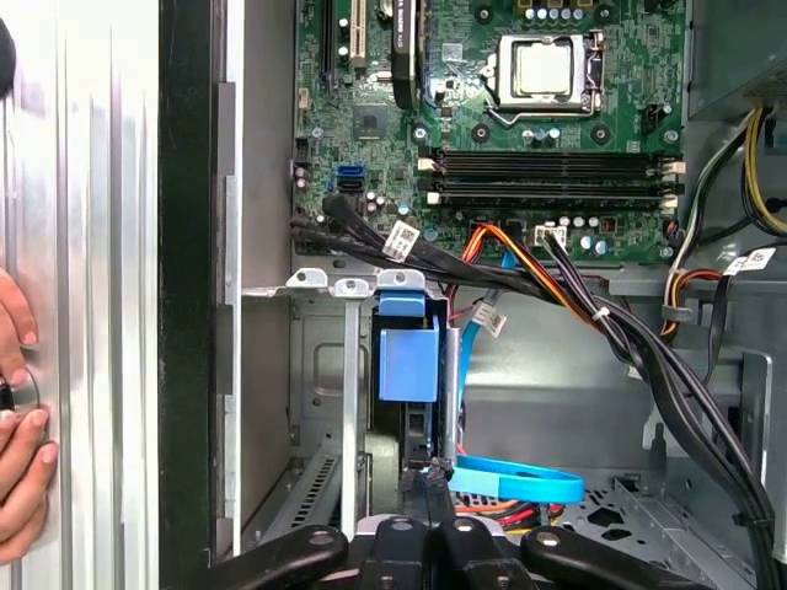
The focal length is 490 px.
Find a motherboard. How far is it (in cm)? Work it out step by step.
Location: (523, 116)
Edge pixels: (295, 128), (682, 131)
Size in the image = √((682 − 295)² + (131 − 128)²) = 387 px
Physical size ≈ 24.4 cm
Depth = focal length × physical size / size in the image = 490 × 24.4 / 387 = 30.9 cm
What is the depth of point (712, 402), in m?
0.226
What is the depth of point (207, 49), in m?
0.158
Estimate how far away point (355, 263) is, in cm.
32.5
